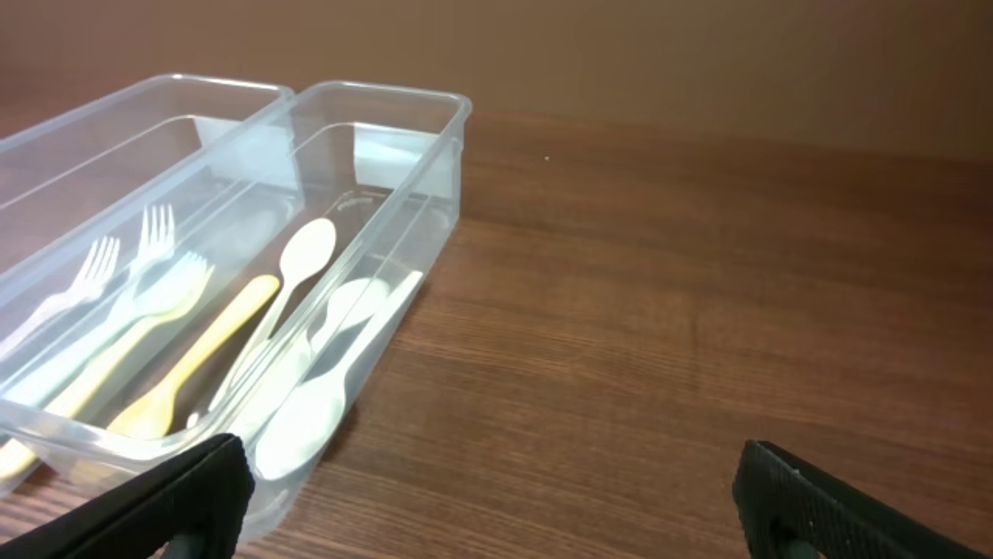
Must the jaws be moved left so they line up with the white spoon at 301,427?
Answer:
yes
Which way, and how far, should the hand shift sideways to be centered on the yellow spoon at 143,421?
Answer:
From here, 18.5 cm left.
how far forward along the approach axis is the white spoon at 301,427 relative to the finger tips
Answer:
The white spoon at 301,427 is 13.4 cm ahead.
In the direction the gripper is pointing, how far off is the yellow spoon at 143,421?
Answer:
13.5 cm forward.
